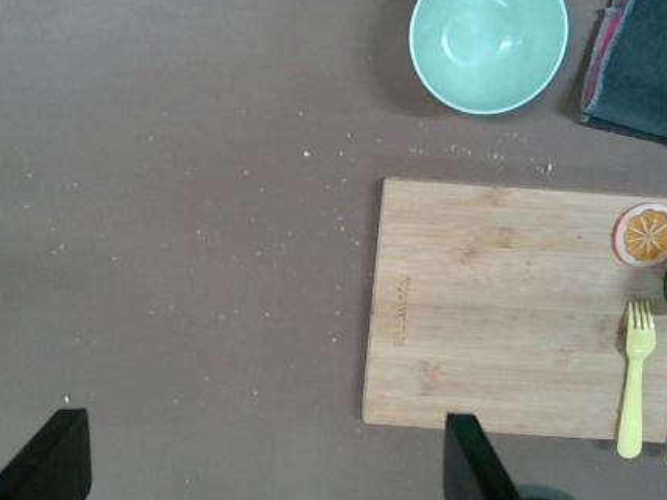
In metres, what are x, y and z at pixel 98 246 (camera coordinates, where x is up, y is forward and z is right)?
(0.003, 0.552, -0.217)

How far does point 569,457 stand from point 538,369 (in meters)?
0.111

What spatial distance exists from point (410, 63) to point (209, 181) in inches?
8.02

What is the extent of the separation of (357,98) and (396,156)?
0.061m

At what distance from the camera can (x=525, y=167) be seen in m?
0.531

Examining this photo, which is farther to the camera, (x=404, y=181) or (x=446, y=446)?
(x=404, y=181)

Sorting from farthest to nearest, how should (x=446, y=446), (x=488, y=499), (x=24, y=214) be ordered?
(x=24, y=214) → (x=446, y=446) → (x=488, y=499)

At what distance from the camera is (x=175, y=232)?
54.8 centimetres

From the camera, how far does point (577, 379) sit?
0.576 meters

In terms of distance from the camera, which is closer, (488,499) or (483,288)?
(488,499)

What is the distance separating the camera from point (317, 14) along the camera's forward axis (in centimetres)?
49.3

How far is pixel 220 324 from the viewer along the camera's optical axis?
1.886 feet

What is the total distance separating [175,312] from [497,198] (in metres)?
0.313

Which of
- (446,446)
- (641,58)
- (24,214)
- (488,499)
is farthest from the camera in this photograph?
(24,214)

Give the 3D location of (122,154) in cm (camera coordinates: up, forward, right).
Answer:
(8.5, 52.7, -18.8)

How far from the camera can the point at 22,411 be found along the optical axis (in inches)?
23.70

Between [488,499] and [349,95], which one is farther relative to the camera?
[349,95]

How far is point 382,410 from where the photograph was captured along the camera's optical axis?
58.6cm

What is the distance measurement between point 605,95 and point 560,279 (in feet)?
0.536

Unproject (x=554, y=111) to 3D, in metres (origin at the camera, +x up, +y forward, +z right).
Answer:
(0.120, 0.518, 0.190)

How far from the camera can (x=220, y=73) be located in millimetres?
507

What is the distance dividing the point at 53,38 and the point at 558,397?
560 mm

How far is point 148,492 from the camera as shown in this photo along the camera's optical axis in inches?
24.78
